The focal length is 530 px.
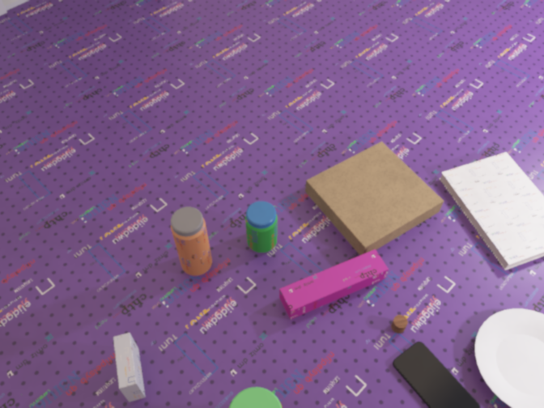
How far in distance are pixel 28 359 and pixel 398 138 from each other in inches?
35.17

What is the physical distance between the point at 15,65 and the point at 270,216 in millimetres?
877

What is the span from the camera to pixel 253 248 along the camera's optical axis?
104.4 cm

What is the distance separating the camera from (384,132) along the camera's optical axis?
125.0cm

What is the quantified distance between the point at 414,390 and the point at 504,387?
0.151m

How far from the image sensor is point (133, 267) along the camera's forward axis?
103.5 cm

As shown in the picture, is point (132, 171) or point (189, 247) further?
point (132, 171)

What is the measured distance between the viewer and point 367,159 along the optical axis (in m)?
1.147

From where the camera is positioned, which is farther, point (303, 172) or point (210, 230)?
point (303, 172)

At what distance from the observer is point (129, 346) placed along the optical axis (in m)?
0.866

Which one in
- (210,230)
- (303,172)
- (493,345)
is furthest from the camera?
(303,172)

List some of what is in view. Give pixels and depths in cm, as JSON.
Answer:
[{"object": "box", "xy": [333, 283], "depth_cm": 97.0}, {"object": "book", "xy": [507, 210], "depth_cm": 108.6}, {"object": "cylinder", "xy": [399, 324], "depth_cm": 93.7}]

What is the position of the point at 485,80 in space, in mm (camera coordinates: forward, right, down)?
(1358, 550, -318)

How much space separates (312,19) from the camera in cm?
151.4

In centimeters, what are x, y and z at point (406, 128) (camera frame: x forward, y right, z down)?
(125.7, 32.1, -18.0)

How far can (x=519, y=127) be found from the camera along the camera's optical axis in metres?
1.258

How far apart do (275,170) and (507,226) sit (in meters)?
0.496

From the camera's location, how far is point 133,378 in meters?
0.834
